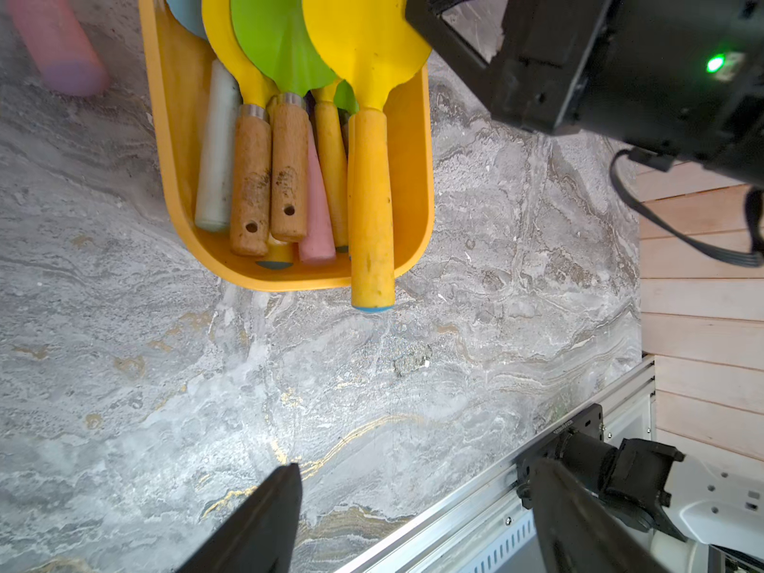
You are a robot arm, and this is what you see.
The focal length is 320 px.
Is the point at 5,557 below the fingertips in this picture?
Yes.
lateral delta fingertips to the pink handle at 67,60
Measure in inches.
Left by 6.6 inches.
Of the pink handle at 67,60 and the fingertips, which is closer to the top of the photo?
The pink handle at 67,60.
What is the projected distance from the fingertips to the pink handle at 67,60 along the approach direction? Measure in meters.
0.124 meters.
